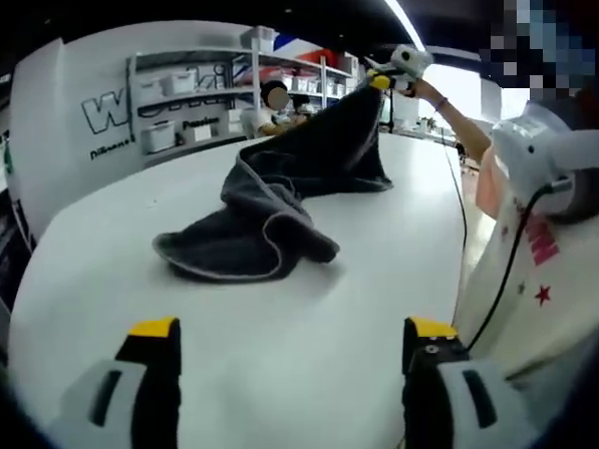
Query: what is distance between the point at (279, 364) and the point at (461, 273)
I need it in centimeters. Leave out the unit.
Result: 24.6
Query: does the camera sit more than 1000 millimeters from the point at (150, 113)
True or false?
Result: true
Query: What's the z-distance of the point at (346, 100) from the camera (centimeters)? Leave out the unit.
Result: 37.1
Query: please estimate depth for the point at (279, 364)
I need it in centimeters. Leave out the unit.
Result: 14.3
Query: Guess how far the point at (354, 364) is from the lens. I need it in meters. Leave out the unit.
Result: 0.140
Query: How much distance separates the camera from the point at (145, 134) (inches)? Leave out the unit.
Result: 64.9
